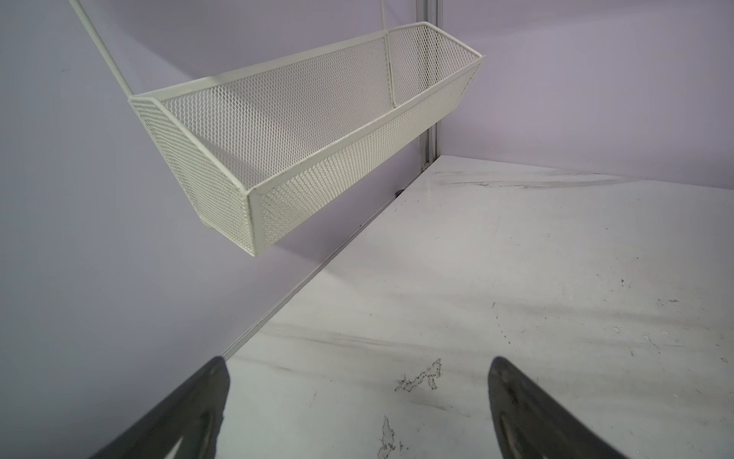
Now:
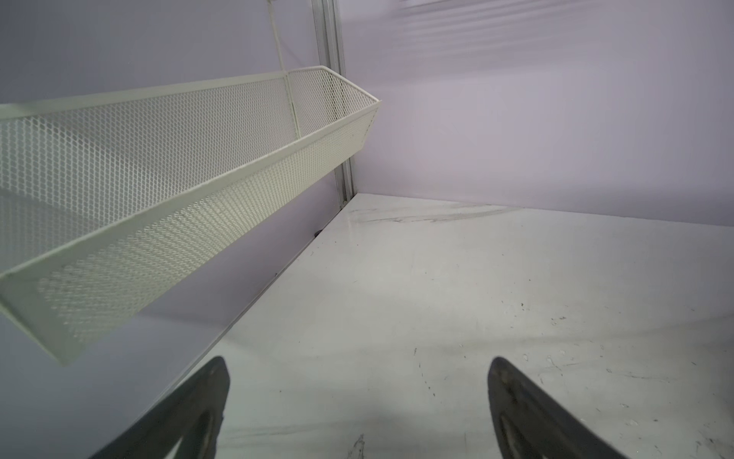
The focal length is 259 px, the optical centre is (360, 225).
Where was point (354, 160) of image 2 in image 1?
[442, 121]
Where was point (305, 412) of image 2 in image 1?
[391, 332]
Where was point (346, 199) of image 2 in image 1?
[429, 160]
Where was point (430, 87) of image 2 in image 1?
[541, 34]
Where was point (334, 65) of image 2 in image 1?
[432, 19]
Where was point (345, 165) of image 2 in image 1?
[432, 126]
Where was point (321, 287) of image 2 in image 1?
[404, 239]
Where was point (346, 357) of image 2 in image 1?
[427, 299]
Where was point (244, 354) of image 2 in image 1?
[341, 283]
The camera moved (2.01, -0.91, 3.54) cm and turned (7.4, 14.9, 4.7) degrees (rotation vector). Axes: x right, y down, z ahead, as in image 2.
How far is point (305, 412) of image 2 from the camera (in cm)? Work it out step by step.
Match in image 1: (391, 332)
Lens distortion: small, but non-square pixels can throw off triangulation
Depth ≈ 21.6 cm
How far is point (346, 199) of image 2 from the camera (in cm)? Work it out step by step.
Match in image 1: (429, 160)
Lens distortion: small
Without the rotation = (429, 160) rotated by (-7.4, -14.9, -4.7) degrees = (355, 194)
Disparity in x = 355 - 346 = 9 px, too small to triangulate
Depth ≈ 60.0 cm
